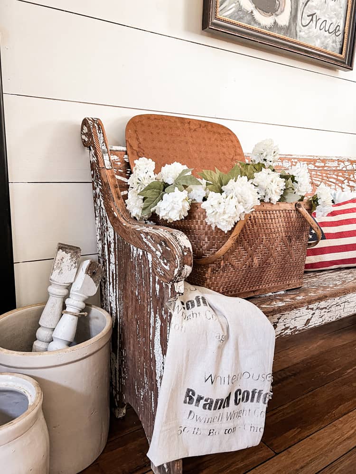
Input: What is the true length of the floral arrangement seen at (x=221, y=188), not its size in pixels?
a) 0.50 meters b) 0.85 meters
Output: a) 0.50 meters
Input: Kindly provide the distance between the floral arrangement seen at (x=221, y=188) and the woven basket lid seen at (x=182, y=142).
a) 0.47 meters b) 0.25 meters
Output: a) 0.47 meters
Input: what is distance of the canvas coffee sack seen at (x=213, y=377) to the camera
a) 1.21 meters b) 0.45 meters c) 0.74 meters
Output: a) 1.21 meters
